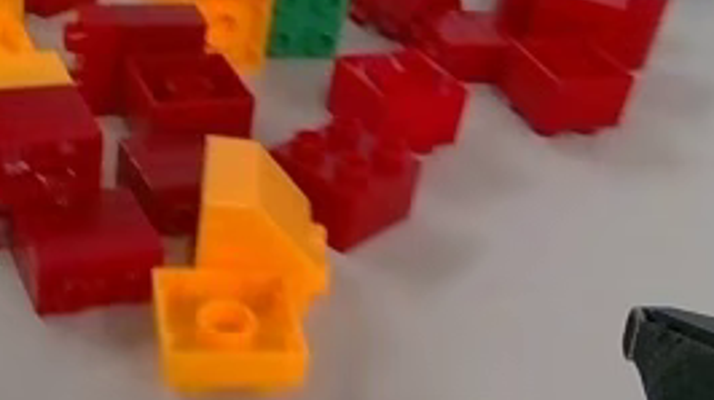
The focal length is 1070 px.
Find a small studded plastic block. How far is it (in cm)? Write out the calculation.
Location: (355, 175)
Endpoints: (328, 128), (389, 226)
Size in pixels = √((389 - 328)² + (226 - 128)²) = 115 px
Actual size ≈ 3.1 cm
Distance from the camera = focal length × actual size / size in pixels = 1070 × 3.1 / 115 = 28.8 cm
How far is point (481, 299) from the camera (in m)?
0.273
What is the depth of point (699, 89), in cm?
39.7
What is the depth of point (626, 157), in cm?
34.7
